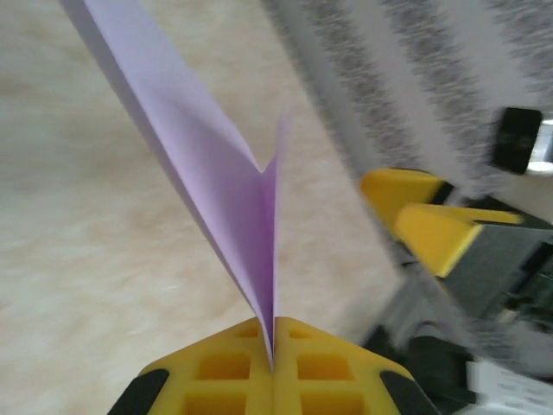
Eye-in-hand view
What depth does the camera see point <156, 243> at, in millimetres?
355 mm

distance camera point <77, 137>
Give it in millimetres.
335 mm

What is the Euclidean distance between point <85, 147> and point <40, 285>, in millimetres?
139 mm

